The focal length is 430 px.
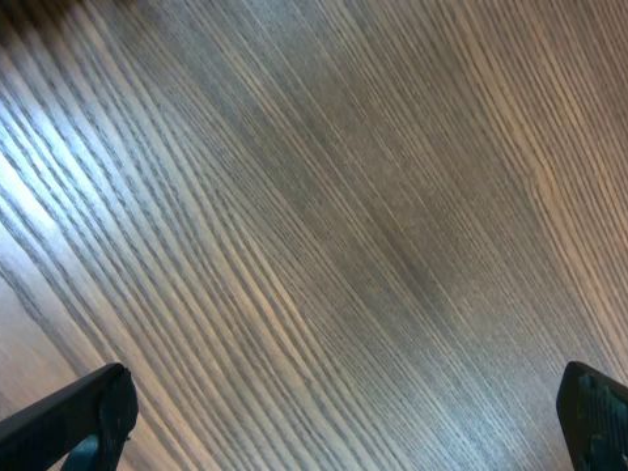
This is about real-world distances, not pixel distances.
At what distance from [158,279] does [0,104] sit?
0.326ft

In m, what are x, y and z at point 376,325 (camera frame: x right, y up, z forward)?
(0.031, -0.044, 0.208)

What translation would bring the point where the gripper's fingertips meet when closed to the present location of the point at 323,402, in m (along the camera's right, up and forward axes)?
(-0.002, -0.052, 0.123)

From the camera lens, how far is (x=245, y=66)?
184 millimetres

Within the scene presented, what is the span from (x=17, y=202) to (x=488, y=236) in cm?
21.7

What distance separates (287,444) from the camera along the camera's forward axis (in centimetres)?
22.4

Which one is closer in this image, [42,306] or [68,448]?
[68,448]

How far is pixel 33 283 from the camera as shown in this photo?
8.26 inches

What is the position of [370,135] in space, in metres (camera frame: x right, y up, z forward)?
(0.026, 0.045, 0.188)

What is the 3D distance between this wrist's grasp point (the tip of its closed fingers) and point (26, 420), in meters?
0.06

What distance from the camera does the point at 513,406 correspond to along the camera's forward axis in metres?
0.21

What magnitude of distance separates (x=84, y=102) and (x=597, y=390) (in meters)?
0.21

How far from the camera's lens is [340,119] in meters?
0.19

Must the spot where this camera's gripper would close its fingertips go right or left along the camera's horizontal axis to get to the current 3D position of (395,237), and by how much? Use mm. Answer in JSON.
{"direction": "right", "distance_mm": 32}

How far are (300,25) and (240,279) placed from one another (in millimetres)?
116

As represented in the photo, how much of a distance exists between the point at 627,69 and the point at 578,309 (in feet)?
0.37

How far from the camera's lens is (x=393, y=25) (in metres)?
0.18

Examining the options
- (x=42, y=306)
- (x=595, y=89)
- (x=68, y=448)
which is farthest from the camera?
(x=42, y=306)

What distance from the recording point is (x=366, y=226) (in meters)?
0.20

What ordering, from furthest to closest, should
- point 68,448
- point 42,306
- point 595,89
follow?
point 42,306
point 595,89
point 68,448

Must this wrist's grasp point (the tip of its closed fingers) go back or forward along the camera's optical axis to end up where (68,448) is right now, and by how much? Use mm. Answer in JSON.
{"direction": "back", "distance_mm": 17}

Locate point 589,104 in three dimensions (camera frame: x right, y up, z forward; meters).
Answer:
(0.124, 0.059, 0.181)

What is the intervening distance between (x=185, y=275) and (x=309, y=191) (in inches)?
2.80

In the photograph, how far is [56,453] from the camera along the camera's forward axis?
0.07 meters

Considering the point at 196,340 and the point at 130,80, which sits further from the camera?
the point at 196,340

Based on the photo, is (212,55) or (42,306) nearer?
(212,55)

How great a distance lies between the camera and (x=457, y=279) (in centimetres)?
20.1
